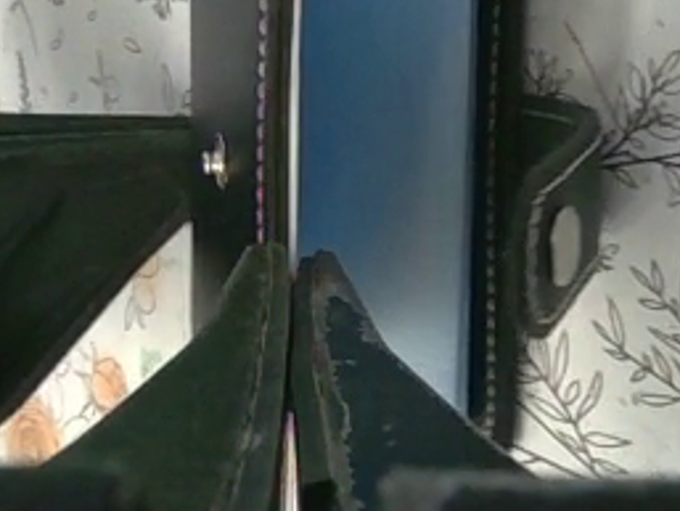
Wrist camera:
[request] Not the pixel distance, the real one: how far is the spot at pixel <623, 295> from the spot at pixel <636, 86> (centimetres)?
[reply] Roughly 3.2 centimetres.
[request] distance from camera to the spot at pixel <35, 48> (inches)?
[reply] 12.0 inches from the camera.
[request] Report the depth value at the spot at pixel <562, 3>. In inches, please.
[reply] Roughly 6.8 inches from the viewpoint.
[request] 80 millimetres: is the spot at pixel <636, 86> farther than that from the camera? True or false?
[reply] true
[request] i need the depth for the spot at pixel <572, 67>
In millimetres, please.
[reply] Roughly 174 millimetres from the viewpoint.
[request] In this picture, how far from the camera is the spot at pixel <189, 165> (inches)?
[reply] I'd estimate 8.7 inches.
